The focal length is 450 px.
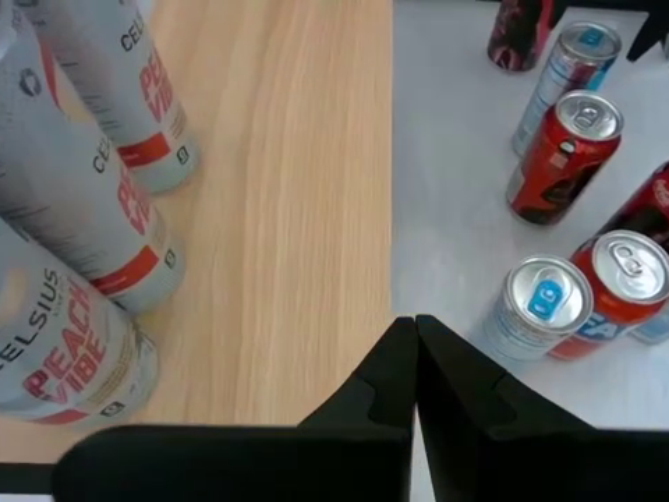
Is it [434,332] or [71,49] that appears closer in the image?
[434,332]

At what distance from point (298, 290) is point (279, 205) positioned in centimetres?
5.8

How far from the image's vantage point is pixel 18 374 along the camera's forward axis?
0.488 feet

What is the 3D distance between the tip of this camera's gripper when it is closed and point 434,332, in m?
0.016

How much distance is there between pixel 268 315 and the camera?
0.245 metres

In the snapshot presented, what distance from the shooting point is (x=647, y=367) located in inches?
14.62

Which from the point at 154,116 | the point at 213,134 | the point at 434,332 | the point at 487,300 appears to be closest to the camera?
the point at 434,332

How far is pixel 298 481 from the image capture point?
0.118 ft

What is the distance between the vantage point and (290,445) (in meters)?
0.035

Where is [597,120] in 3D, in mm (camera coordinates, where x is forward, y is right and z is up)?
(342, 208, 103)

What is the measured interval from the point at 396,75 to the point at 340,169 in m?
0.304

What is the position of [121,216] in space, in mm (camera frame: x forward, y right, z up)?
(192, -87, 14)

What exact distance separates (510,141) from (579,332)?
0.257 m

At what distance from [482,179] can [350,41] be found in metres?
0.205

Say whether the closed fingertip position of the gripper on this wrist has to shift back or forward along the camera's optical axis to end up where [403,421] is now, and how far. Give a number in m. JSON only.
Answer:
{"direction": "back", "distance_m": 0.050}

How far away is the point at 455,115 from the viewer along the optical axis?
20.13 inches

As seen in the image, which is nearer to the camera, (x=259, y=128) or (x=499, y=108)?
(x=259, y=128)

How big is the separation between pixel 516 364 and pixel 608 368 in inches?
3.81

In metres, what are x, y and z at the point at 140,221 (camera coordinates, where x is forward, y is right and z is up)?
(0.206, -0.086, 0.013)

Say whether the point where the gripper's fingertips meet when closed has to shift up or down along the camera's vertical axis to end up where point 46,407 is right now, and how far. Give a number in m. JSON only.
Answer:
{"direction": "down", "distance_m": 0.038}

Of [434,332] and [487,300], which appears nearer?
[434,332]

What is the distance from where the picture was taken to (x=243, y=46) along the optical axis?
0.348m

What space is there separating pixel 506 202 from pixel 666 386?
0.716ft

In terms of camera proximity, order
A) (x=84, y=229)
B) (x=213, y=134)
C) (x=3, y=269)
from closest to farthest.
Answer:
(x=3, y=269)
(x=84, y=229)
(x=213, y=134)

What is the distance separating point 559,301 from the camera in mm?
261

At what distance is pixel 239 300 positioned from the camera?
0.250 m

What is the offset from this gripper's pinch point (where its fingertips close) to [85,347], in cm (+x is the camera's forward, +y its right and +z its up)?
(6.3, -11.0, -1.6)
